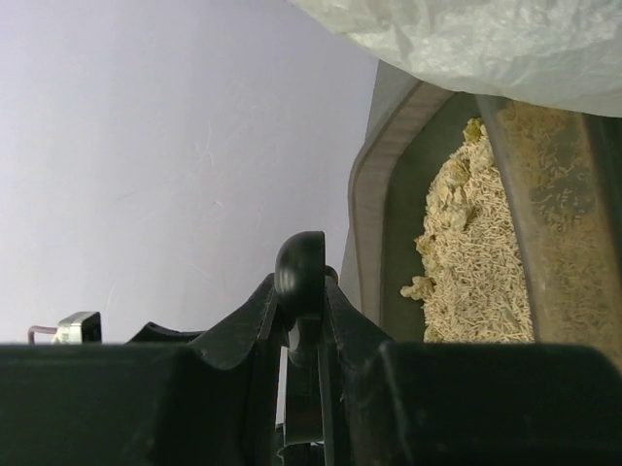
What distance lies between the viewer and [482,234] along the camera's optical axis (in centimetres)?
31.7

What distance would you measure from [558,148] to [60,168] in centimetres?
77.1

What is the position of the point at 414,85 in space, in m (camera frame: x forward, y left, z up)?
(0.279, -0.080, 0.112)

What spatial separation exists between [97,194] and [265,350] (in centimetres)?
74.4

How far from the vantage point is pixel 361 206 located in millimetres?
398

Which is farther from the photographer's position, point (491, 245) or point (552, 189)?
point (491, 245)

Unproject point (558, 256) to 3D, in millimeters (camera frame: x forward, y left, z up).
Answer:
(170, -114, -9)

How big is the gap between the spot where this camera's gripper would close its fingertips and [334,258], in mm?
661

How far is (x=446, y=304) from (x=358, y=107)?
54.8 centimetres

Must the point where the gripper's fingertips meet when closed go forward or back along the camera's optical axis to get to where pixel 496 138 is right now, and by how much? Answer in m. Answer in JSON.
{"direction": "forward", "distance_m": 0.044}

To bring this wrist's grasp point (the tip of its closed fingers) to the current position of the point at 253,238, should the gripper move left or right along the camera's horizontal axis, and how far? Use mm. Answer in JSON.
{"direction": "left", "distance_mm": 104}

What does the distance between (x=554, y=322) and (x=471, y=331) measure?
152 millimetres

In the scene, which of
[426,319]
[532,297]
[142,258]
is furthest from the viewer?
[142,258]

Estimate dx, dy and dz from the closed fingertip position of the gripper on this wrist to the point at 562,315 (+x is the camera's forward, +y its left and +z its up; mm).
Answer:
(14, -113, -16)

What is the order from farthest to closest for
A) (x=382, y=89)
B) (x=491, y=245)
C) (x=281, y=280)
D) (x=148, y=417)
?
1. (x=382, y=89)
2. (x=491, y=245)
3. (x=281, y=280)
4. (x=148, y=417)

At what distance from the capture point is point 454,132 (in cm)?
35.7

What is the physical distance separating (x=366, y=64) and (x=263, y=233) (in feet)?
1.341

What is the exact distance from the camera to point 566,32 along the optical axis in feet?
0.350

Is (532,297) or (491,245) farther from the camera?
(491,245)

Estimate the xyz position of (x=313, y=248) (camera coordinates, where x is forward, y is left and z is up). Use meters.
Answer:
(0.114, -0.002, -0.003)

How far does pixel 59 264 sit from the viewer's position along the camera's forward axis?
707 millimetres

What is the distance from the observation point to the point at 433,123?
0.347m

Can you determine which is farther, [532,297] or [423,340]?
[423,340]

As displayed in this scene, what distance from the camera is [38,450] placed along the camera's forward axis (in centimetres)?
2.9

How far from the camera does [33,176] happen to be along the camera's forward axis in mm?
685

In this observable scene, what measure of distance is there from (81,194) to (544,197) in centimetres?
74.9

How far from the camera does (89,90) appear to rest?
0.690 meters
